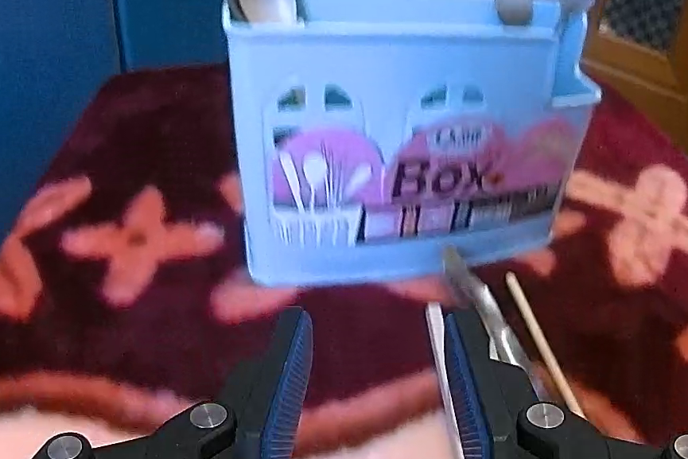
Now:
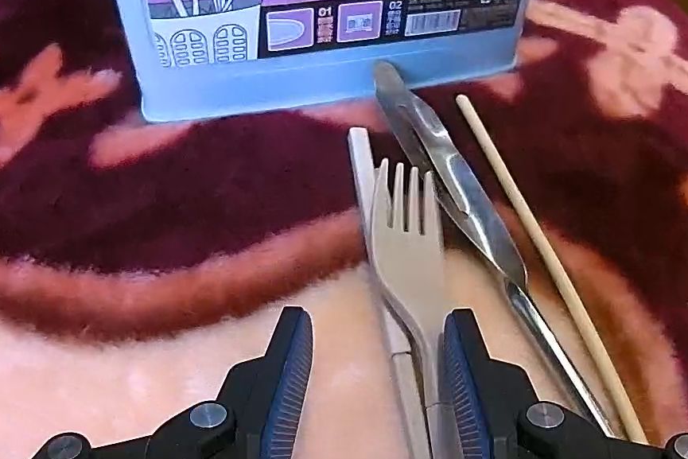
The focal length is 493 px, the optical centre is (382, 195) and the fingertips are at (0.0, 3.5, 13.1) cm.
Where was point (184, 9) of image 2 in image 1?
[303, 206]
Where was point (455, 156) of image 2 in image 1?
[504, 327]
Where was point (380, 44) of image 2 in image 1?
[450, 234]
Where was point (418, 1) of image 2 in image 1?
[481, 201]
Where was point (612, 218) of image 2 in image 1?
[621, 370]
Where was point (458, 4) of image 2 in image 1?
[511, 201]
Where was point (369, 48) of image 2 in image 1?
[441, 237]
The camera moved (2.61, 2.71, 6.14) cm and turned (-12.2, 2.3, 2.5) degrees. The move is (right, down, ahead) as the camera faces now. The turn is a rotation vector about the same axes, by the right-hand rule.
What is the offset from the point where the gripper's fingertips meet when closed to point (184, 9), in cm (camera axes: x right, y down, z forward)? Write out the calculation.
Match in image 1: (303, 206)
Lens distortion: too large to triangulate
Estimated depth ~ 16.4 cm
Right of the camera ~ -7.4 cm
Down from the camera ~ -6.9 cm
Offset = (right, down, depth) - fingertips = (-7.4, -6.9, 16.4) - (0.0, 3.5, 13.1) = (-7.4, -10.4, 3.3) cm
Would closing now pinch that exact spot? no
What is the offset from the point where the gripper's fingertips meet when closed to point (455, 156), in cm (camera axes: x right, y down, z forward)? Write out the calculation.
Match in image 1: (504, 327)
Lens distortion: too large to triangulate
Estimated depth ~ 18.2 cm
Right of the camera = (x - centre x) * depth / focal length = (455 - 382) * 18.2 / 493 = 2.7 cm
Down from the camera = (y - centre y) * depth / focal length = (156 - 195) * 18.2 / 493 = -1.4 cm
Offset = (right, down, depth) - fingertips = (2.7, -1.4, 18.2) - (0.0, 3.5, 13.1) = (2.7, -4.9, 5.1) cm
Would closing now pinch that exact spot? no
